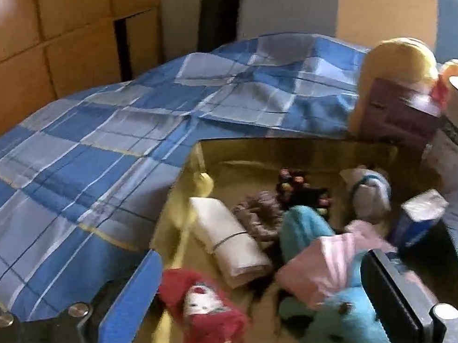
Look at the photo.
**To slip past the blue-white tissue pack without contact, should the gripper travel along the right or left part of the frame? Format: JSON**
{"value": "left"}

**If the purple box at (398, 116) were slid sideways to the farther side edge of the photo, which edge would it reach, left or right? Format: JSON**
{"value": "left"}

**In image pixels, stepping by dx = x of the red cartoon sock at (202, 316) minus x of the blue-white tissue pack moves you which way, right or left? Format: JSON**
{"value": "left"}

**Would the yellow plush at (402, 61) lead if the yellow plush at (402, 61) and the teal plush at (337, 330) got reeled in toward the camera together? Format: JSON**
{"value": "no"}

**If you cut the picture in two and binned the half with the part of the purple box at (398, 116), which half, left or right, did you bin? Format: JSON**
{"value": "right"}

